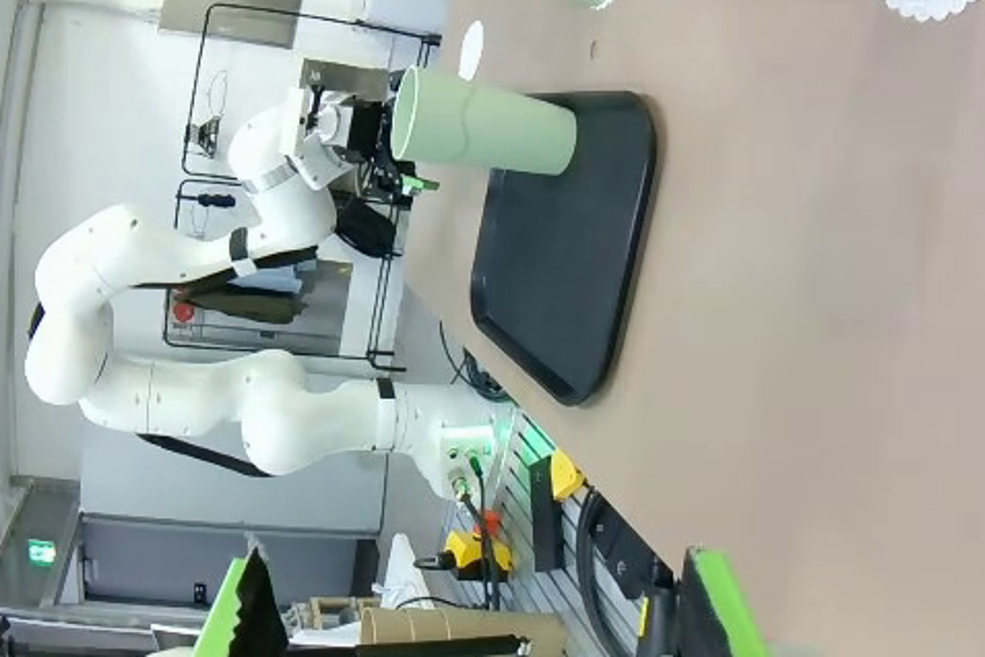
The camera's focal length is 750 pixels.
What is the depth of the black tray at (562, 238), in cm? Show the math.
Actual size ~ 26.3 cm
Opposite edges: (532, 374), (588, 94)
Size in the image = sqrt((588 - 532)**2 + (374 - 94)**2) = 286 px
Depth = focal length * actual size / size in the image = 750 * 26.3 / 286 = 69.0 cm
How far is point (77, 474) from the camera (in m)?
4.413
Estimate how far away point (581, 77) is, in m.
0.675
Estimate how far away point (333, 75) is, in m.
4.152
